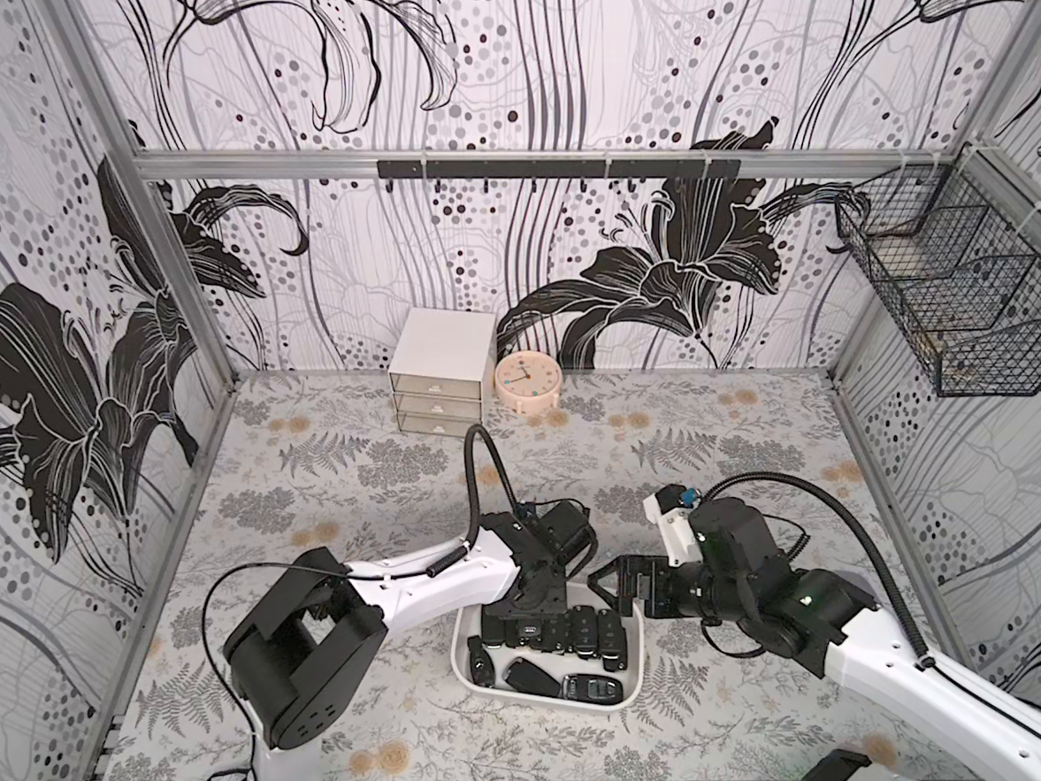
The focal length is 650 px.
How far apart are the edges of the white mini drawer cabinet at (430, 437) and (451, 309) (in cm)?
22.8
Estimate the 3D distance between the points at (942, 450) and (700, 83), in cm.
66.2
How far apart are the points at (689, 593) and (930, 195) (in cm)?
74.3
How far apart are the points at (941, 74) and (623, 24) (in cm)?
44.3
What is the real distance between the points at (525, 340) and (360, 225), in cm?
36.5
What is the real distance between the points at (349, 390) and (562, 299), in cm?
42.7
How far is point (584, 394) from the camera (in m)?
1.206
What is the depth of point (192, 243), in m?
1.061
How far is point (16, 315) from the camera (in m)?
0.731
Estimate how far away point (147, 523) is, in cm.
101.5
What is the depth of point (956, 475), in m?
0.974
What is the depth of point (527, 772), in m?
0.797
